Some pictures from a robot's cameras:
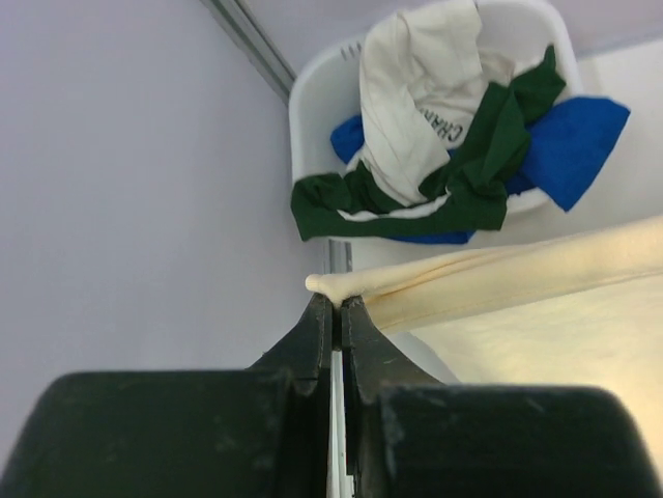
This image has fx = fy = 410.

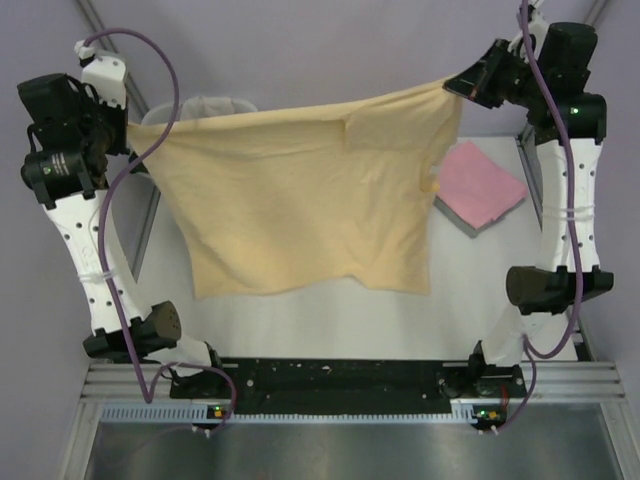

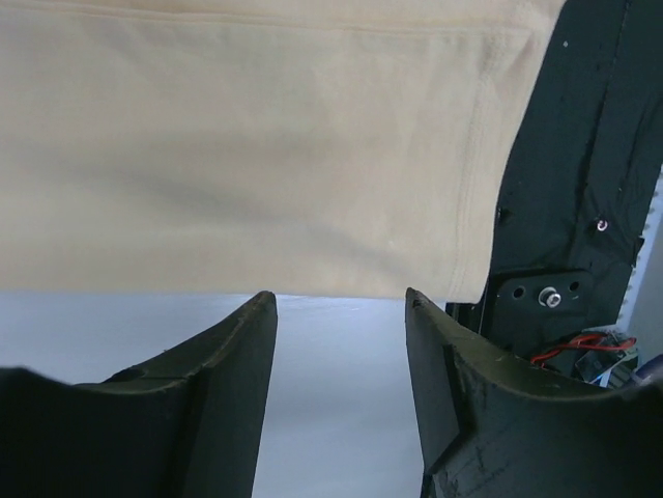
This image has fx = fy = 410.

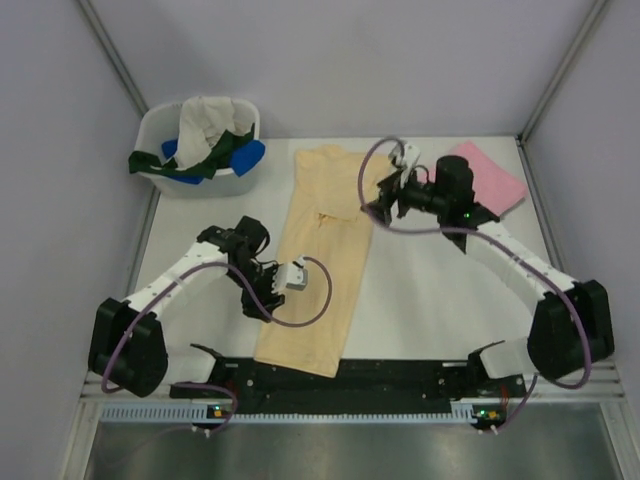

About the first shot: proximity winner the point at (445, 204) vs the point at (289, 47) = The point at (445, 204).
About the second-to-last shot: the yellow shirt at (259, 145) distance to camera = 19 cm.
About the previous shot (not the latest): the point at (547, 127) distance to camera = 22 cm.
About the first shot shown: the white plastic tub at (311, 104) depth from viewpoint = 58 cm.
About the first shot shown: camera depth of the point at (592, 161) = 40 cm.
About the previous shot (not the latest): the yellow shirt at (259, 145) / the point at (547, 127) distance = 15 cm.
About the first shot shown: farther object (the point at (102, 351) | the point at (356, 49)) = The point at (356, 49).
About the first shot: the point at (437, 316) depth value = 16 cm.
